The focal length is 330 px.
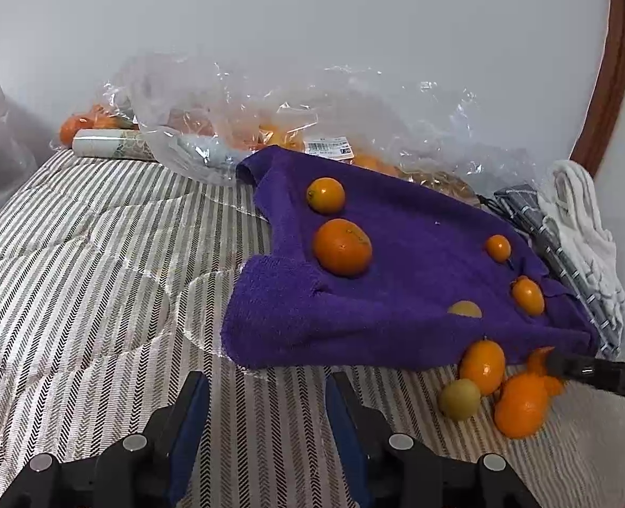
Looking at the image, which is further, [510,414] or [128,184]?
[128,184]

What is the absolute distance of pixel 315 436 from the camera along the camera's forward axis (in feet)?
0.437

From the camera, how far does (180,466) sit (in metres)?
0.064

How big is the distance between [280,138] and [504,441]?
1.197 ft

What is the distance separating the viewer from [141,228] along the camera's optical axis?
0.697ft

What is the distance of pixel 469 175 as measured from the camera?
1.553ft

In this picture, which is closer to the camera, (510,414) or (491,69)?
(510,414)

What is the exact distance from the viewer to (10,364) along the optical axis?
101 mm

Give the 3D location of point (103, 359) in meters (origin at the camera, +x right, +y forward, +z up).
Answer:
(-0.100, 0.127, -0.049)

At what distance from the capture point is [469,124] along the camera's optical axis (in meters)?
0.419

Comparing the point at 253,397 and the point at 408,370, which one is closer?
the point at 253,397

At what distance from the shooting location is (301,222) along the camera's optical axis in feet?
0.851

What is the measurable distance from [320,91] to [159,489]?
438 mm

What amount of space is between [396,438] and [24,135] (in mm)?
587

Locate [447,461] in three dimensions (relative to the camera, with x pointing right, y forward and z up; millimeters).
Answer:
(38, 69, -53)

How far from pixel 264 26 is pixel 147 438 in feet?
1.504

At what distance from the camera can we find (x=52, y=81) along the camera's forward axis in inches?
12.18

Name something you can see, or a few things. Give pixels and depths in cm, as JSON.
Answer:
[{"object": "purple towel", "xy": [404, 269], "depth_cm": 26.4}]
